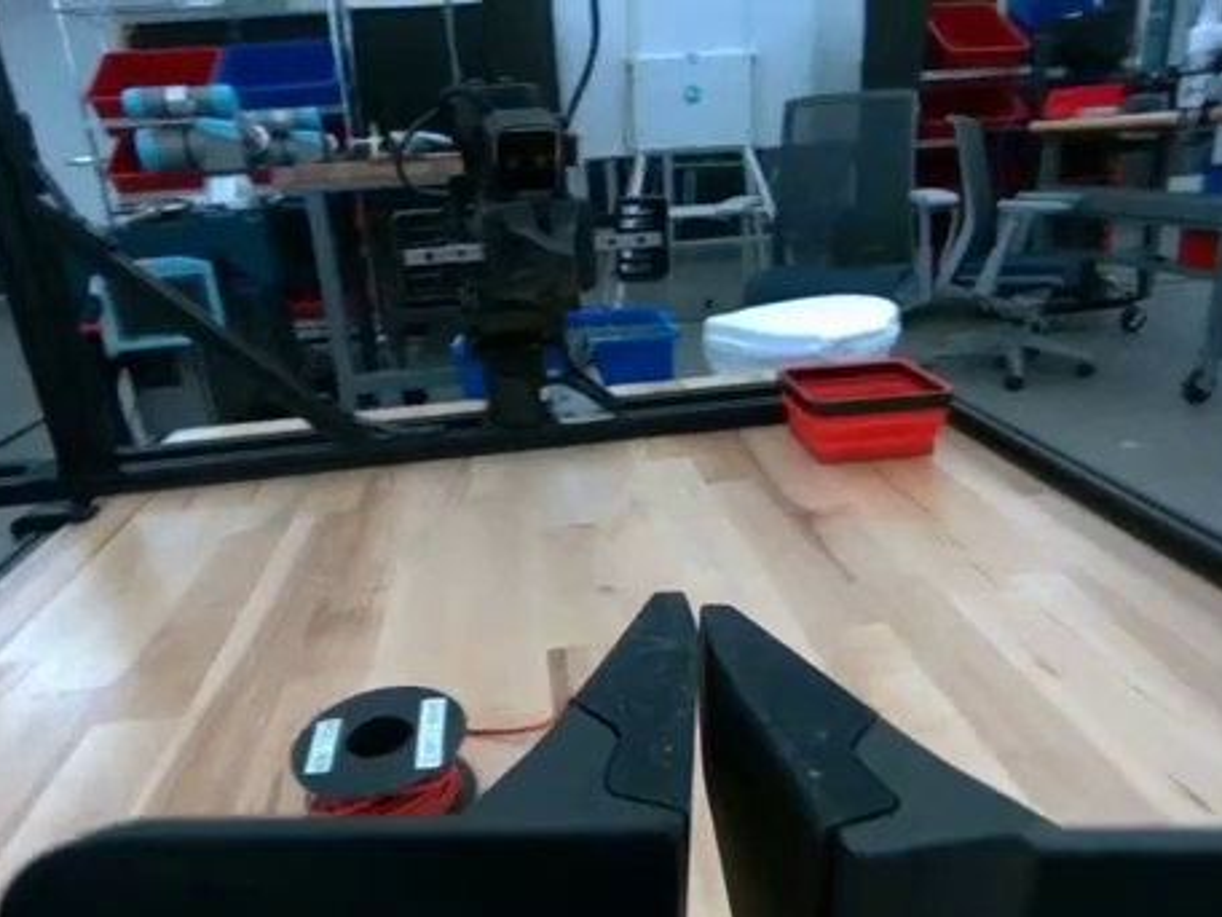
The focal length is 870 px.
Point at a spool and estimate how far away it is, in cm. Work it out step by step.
Position in the image: (376, 765)
Endpoints: (290, 754), (459, 749)
Span in the image = √((459 − 290)² + (754 − 749)²) = 169 px
True span ≈ 6.6 cm
Distance from the camera = focal length × true span / span in the image = 870 × 6.6 / 169 = 34.0 cm
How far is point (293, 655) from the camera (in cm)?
46.4
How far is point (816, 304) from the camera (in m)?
2.02
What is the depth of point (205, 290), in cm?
229.5
